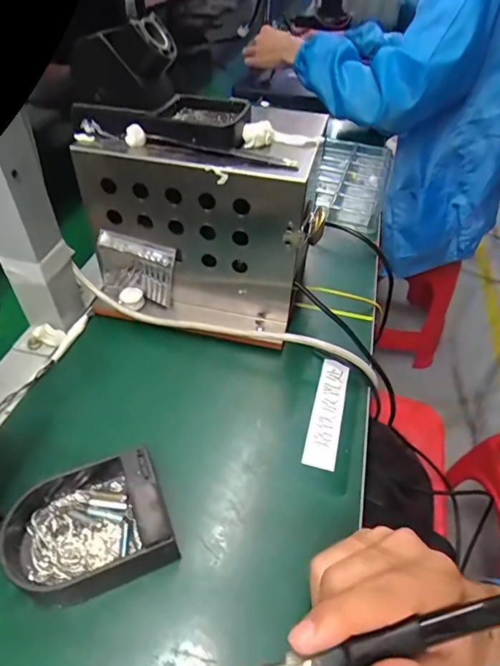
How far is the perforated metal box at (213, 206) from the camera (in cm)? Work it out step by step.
Opposite edges: (69, 151), (322, 151)
Actual span ≈ 24.5 cm
Span in pixels = 322 − 69 = 253 px
Focal length ≈ 430 px
Depth = focal length × actual span ÷ span in pixels = 430 × 24.5 ÷ 253 = 41.6 cm
